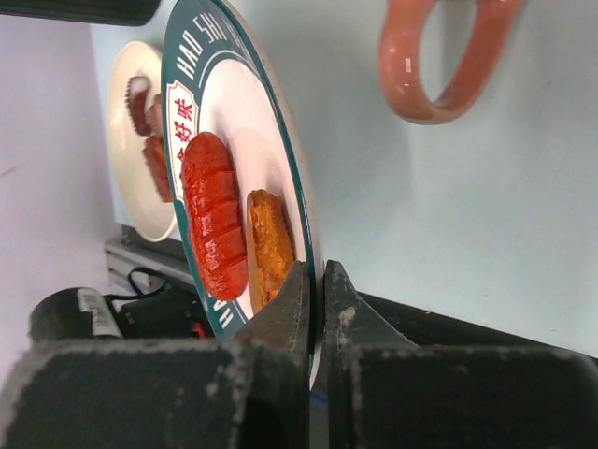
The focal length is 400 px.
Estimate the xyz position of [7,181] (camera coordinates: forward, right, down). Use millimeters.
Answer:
(586, -412, -61)

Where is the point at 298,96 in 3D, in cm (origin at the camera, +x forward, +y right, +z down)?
(26.7, 0.0, -8.4)

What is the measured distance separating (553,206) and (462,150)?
0.047 m

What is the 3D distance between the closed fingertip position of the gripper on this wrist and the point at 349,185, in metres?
0.106

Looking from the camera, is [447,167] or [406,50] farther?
[447,167]

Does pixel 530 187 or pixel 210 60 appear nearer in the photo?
pixel 530 187

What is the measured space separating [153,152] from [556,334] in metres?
0.361

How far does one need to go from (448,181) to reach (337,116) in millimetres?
83

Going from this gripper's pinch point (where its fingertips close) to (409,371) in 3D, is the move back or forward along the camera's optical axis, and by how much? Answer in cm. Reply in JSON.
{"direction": "back", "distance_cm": 11.7}

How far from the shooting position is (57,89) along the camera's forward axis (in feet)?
2.010

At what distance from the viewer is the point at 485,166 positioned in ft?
0.587

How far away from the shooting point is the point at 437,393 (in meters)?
0.031

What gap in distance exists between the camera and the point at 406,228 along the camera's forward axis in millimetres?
218

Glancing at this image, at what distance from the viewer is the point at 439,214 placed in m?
0.201

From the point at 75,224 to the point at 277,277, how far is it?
0.592m

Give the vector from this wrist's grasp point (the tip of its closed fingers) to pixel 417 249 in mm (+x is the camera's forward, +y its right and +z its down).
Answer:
(66, 57, -4)

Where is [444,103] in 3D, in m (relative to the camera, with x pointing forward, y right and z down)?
(0.127, 0.047, -0.039)

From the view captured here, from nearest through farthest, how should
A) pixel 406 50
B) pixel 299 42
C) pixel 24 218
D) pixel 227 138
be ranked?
pixel 406 50 → pixel 227 138 → pixel 299 42 → pixel 24 218

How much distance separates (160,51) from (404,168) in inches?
11.28

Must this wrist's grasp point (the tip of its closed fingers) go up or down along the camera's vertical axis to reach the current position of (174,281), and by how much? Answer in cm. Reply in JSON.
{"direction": "down", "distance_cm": 4.6}

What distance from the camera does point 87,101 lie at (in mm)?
640

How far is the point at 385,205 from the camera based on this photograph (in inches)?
8.92

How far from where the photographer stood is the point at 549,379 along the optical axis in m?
0.031

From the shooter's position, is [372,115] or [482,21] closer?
[482,21]

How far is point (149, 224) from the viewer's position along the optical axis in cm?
45.5

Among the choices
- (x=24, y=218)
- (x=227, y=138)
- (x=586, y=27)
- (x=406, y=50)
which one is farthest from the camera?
(x=24, y=218)

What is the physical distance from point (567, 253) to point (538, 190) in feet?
0.094
